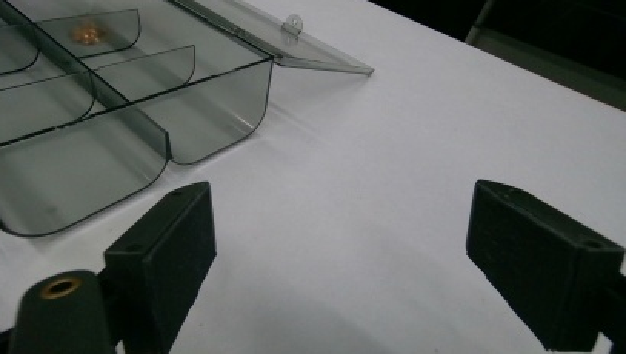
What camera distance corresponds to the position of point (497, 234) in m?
0.082

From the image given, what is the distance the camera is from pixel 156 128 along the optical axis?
0.130 meters

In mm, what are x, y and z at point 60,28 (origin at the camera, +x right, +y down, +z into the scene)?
(-144, -85, 189)

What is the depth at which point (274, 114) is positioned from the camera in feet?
0.678

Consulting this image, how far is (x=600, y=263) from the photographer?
0.201 feet

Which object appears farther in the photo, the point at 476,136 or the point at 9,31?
the point at 476,136

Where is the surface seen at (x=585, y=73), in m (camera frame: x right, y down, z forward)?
(1.116, -0.426, 1.362)

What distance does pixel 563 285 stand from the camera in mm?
65

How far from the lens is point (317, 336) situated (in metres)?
0.117

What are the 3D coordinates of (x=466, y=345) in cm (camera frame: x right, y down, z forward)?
(5.8, 6.3, 12.5)

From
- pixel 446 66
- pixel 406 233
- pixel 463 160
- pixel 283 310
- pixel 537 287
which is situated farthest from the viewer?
pixel 446 66

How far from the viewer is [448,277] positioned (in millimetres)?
146

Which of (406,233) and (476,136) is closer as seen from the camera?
(406,233)

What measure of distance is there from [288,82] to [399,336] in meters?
0.178

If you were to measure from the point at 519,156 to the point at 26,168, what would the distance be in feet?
0.863

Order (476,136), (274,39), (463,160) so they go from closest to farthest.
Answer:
(463,160) → (476,136) → (274,39)

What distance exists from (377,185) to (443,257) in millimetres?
49

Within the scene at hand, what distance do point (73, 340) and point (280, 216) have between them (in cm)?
10.9

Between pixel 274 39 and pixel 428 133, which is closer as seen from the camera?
pixel 428 133

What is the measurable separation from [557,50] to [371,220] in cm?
171.0

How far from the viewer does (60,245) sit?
122 millimetres

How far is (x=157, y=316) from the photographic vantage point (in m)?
0.061

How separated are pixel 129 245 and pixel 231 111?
10.9cm
